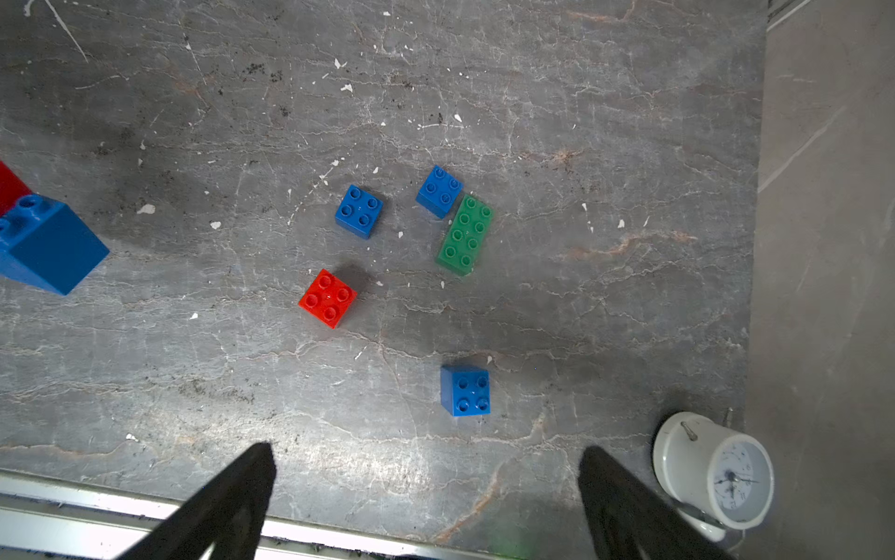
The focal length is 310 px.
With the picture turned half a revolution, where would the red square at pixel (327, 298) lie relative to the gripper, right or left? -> right
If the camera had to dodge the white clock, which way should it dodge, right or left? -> left
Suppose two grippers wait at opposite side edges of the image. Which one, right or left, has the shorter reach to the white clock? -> right
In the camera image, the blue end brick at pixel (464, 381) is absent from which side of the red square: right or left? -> left
